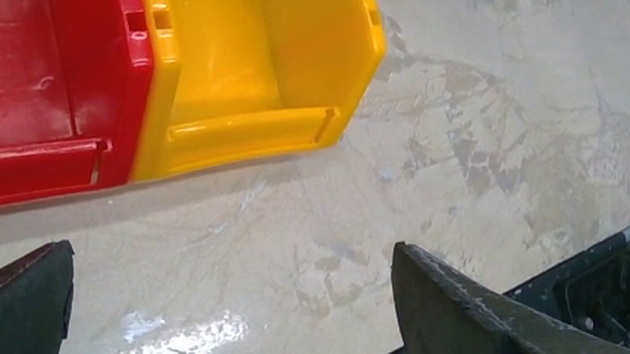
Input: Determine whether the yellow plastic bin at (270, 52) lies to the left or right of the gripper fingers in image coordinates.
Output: Right.
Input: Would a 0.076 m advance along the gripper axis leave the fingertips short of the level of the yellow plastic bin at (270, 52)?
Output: Yes.
